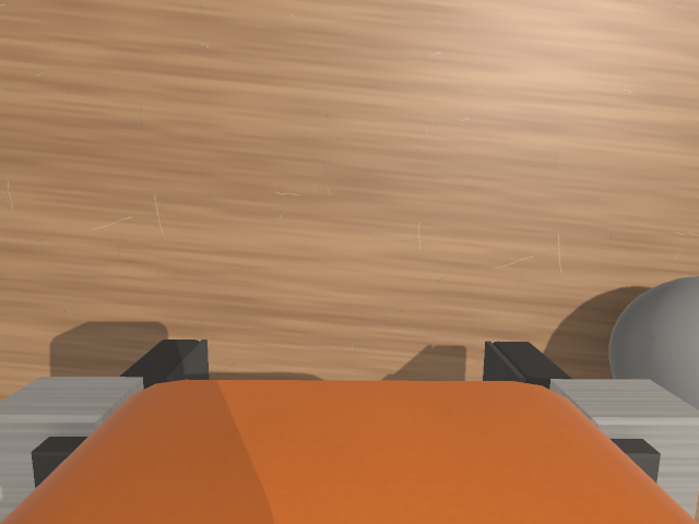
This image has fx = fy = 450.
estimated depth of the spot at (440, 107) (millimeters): 161
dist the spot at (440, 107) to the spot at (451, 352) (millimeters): 92
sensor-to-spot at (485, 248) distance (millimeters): 170
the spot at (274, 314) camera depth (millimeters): 173
